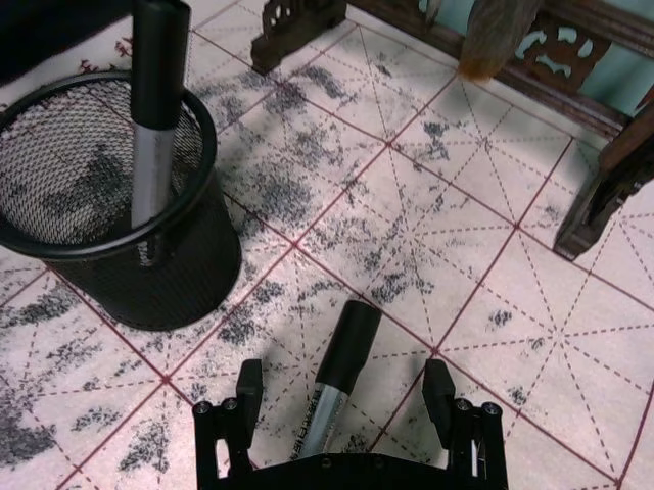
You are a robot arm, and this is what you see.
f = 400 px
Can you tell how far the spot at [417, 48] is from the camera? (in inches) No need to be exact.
About 13 inches.
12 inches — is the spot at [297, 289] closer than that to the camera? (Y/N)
Y.
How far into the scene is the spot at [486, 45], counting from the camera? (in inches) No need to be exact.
About 8 inches.
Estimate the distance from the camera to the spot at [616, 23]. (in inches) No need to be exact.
About 7 inches.
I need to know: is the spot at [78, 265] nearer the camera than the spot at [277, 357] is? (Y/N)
Y.
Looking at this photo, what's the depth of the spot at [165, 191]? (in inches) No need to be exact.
About 7 inches.
